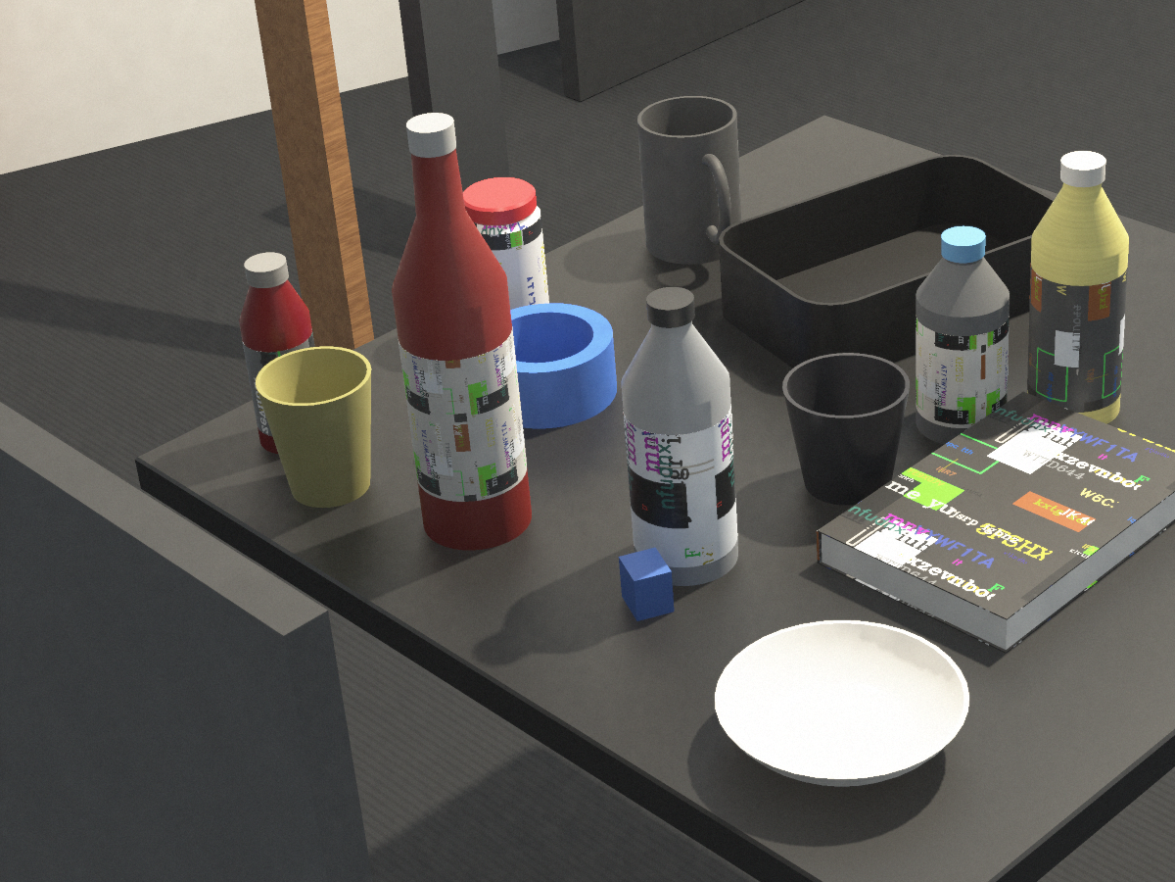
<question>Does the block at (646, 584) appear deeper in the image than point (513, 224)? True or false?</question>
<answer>False.</answer>
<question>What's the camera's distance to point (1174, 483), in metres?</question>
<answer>1.5 metres.</answer>
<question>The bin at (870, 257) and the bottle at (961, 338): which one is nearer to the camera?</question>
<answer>The bottle.</answer>
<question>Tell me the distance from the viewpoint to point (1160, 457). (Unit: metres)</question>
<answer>1.6 metres.</answer>
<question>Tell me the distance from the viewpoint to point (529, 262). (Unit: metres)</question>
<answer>1.8 metres.</answer>
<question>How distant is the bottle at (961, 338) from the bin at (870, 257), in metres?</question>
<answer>0.3 metres.</answer>
